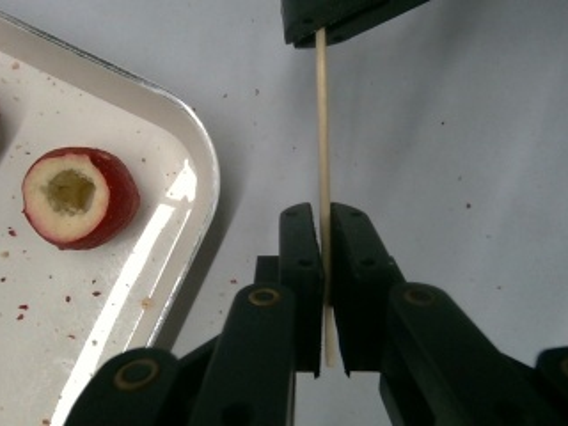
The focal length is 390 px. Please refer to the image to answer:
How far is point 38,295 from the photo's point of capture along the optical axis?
124mm

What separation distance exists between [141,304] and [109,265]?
1.7cm

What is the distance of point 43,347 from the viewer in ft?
0.41

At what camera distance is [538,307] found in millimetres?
139

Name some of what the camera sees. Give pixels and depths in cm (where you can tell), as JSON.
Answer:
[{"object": "thin wooden skewer", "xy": [322, 134]}, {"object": "small white tray", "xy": [197, 160], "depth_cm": 12.7}]

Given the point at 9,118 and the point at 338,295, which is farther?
the point at 9,118

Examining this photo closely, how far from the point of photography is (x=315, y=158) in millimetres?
136

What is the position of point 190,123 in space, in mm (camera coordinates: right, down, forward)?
(-28, -27, 116)

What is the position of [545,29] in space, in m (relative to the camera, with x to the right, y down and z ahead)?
(0.097, -0.068, 0.143)

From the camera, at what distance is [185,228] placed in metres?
0.13

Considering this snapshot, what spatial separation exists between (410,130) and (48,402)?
0.15 m

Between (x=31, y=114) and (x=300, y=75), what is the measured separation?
9.2cm

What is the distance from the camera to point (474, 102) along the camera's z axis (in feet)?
0.46

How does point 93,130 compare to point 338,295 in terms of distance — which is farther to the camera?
point 93,130

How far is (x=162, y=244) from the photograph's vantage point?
12.8 cm

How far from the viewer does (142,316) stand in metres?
0.13

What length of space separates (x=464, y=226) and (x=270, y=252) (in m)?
0.07

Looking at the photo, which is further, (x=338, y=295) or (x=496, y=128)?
(x=496, y=128)
